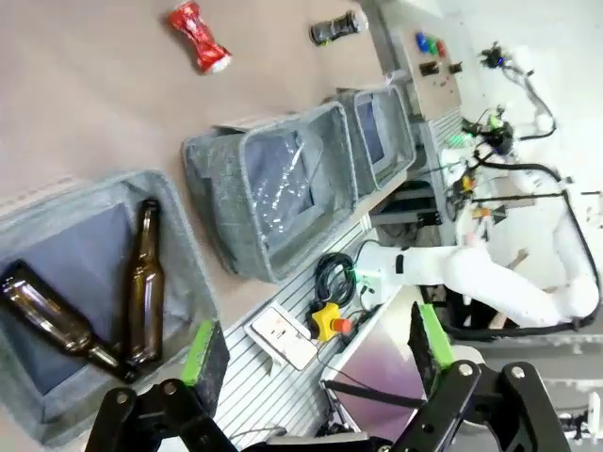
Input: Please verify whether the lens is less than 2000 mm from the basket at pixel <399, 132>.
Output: yes
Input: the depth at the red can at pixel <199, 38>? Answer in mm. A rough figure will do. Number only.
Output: 431
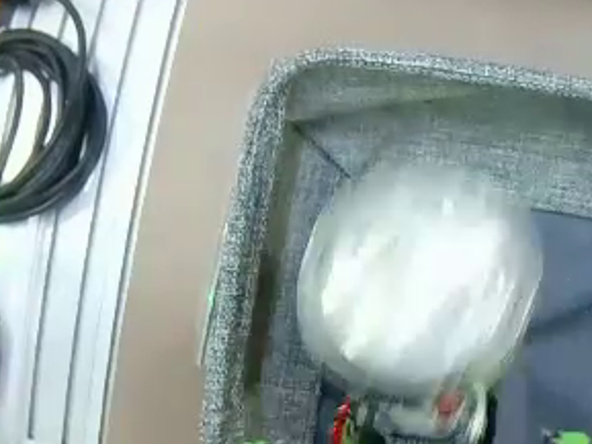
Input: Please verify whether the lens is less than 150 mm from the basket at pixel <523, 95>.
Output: no
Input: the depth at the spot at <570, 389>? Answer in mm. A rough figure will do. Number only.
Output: 317
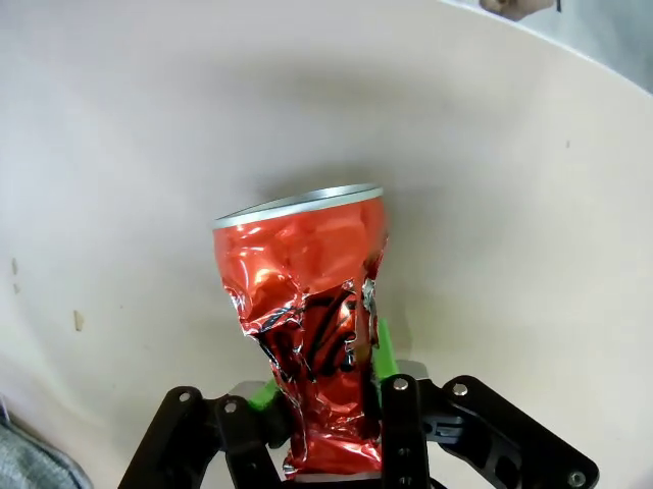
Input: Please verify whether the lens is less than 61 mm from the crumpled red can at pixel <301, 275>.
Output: no
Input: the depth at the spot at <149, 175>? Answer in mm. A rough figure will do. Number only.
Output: 151
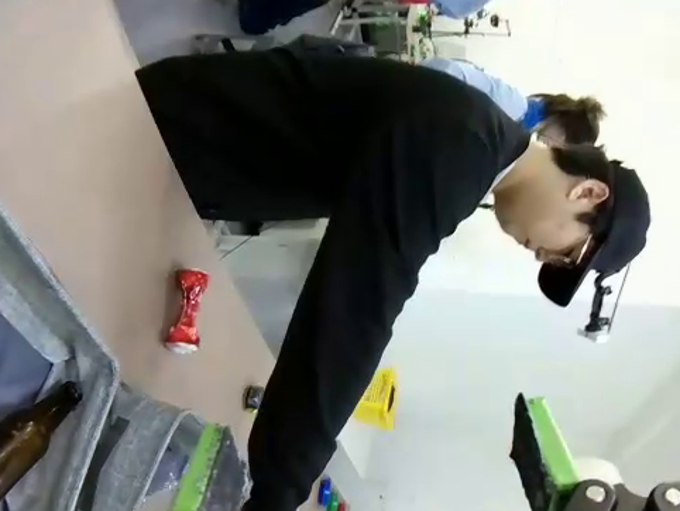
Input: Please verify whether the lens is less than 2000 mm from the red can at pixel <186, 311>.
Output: yes
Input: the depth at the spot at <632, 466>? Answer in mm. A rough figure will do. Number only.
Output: 2963
